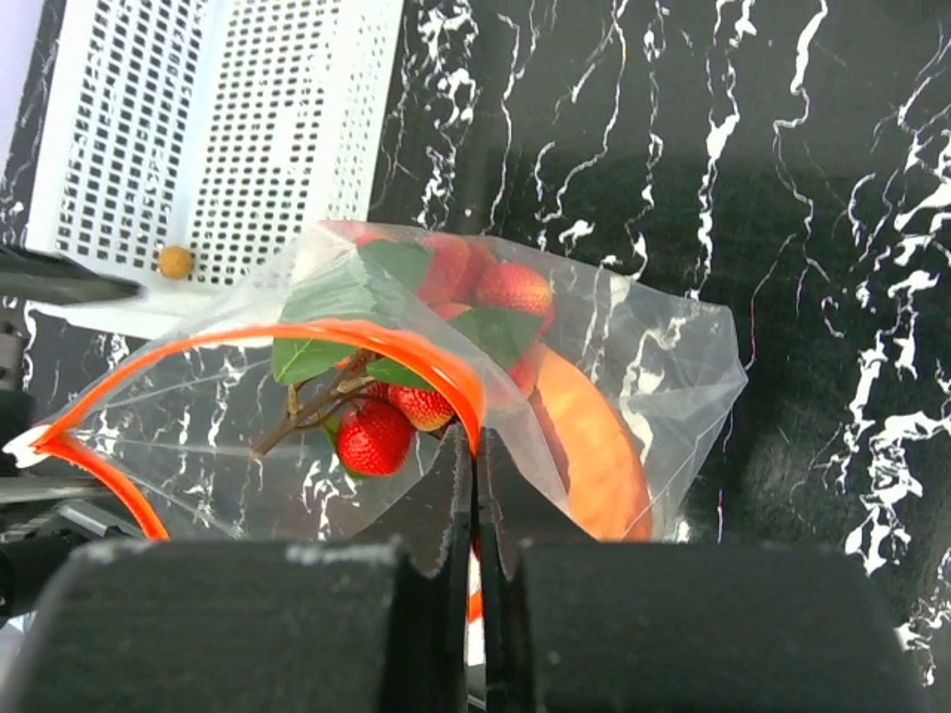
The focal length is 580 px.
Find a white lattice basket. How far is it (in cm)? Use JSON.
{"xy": [213, 125], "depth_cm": 50.6}
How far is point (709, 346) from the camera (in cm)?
34.6
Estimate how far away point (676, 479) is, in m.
0.347
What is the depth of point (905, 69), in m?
0.320
